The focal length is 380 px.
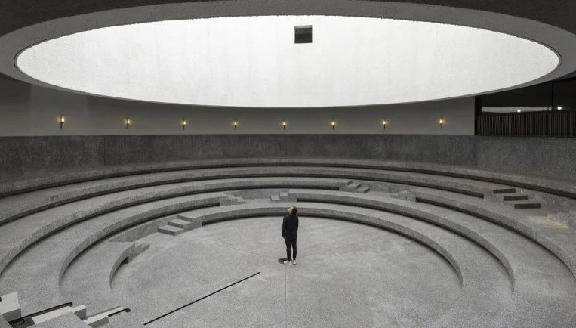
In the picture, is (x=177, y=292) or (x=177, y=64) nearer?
(x=177, y=292)

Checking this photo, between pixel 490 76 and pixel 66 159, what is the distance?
1500 centimetres

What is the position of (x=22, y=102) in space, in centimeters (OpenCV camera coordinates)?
(-897, -208, 1267)

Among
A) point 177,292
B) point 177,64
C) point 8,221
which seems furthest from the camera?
point 177,64

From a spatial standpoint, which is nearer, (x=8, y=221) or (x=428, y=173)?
(x=8, y=221)

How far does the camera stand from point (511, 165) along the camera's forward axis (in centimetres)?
1443

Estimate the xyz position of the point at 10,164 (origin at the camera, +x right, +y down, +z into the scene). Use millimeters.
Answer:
(-8999, 9, 12231)

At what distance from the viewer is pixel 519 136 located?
13966 millimetres

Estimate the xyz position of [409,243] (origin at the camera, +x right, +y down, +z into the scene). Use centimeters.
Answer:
(344, 225, 1066)

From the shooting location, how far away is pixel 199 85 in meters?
14.7

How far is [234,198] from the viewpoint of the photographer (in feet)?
46.4

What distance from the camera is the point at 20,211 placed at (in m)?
9.40

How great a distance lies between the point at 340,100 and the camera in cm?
1528

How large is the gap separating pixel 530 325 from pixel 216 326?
15.3 ft

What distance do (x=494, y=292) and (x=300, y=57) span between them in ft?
35.7

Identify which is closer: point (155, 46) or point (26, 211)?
point (26, 211)

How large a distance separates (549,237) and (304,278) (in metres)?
5.32

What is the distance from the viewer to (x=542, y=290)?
6.24m

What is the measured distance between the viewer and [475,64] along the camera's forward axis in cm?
1185

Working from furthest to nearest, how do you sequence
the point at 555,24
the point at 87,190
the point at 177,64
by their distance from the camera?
the point at 177,64
the point at 87,190
the point at 555,24

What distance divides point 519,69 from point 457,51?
9.25 ft

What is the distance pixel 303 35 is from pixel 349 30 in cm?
175

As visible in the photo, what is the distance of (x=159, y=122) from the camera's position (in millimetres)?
17476
